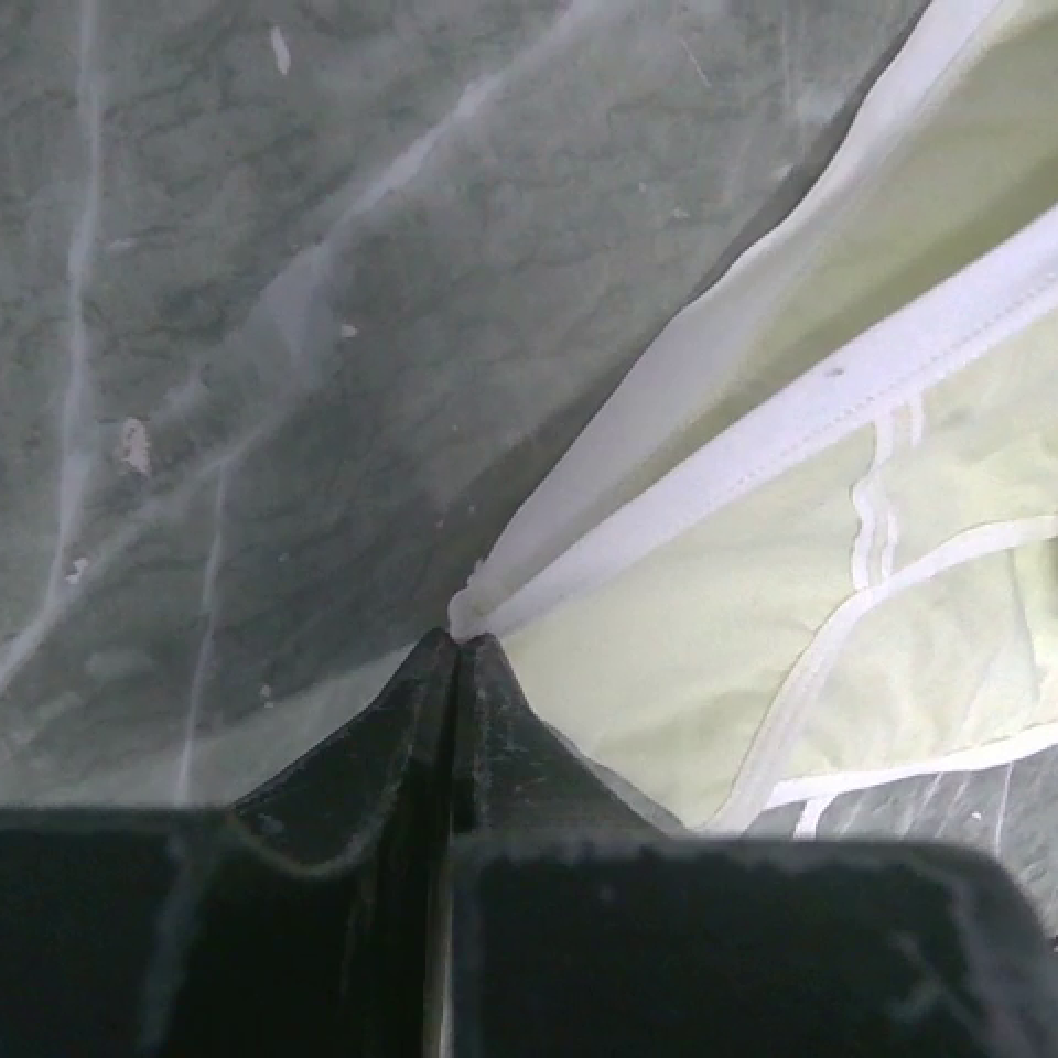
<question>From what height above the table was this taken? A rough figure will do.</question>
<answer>Around 127 millimetres</answer>
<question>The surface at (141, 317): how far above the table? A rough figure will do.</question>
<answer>Around 0 millimetres</answer>
